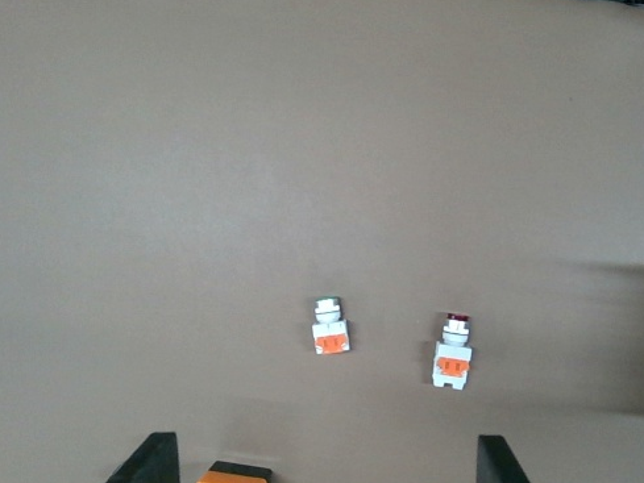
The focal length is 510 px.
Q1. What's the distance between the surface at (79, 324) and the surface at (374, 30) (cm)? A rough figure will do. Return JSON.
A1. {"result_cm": 49}

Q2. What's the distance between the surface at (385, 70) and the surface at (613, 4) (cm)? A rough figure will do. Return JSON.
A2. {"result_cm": 27}

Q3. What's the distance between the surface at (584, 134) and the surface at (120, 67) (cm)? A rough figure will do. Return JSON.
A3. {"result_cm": 55}

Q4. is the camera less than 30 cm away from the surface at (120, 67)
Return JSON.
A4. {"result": false}

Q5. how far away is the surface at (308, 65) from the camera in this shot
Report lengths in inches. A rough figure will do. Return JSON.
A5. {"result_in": 24}

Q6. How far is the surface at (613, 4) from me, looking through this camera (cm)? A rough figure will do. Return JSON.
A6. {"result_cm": 57}

